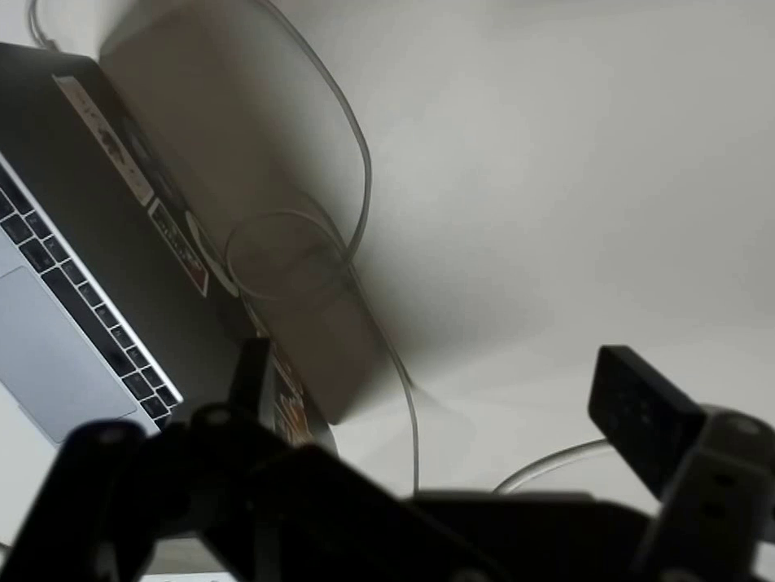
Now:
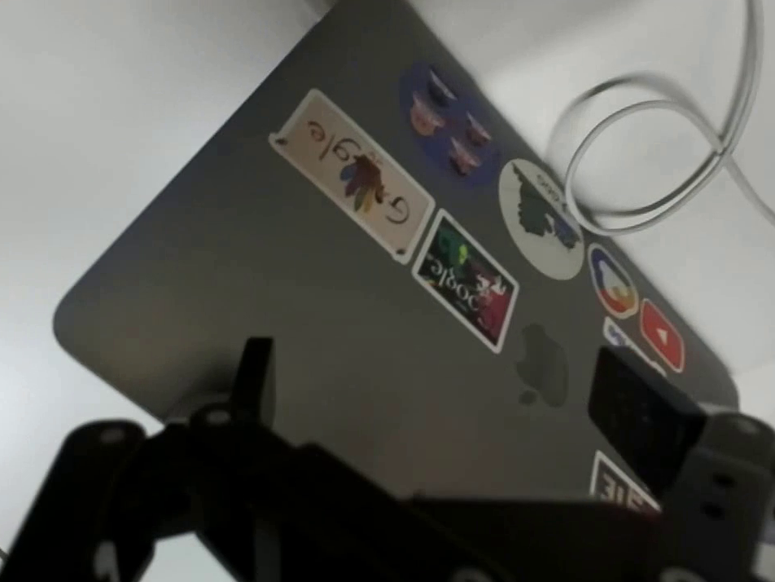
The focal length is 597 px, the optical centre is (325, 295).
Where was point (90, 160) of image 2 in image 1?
out of view
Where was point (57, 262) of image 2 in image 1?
out of view
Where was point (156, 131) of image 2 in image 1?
out of view
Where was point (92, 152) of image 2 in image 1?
out of view
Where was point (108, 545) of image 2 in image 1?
on the gripper
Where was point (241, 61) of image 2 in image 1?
out of view
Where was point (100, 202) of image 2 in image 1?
out of view
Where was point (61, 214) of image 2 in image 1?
out of view
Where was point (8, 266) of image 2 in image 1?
out of view
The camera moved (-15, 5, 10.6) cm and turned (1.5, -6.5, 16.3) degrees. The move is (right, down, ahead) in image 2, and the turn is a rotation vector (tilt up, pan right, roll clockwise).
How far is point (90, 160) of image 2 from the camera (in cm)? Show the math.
In image 1: out of view, so can't triangulate
Estimated depth ≈ 31.3 cm
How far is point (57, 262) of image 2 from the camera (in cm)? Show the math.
In image 1: out of view, so can't triangulate
Estimated depth ≈ 34.0 cm
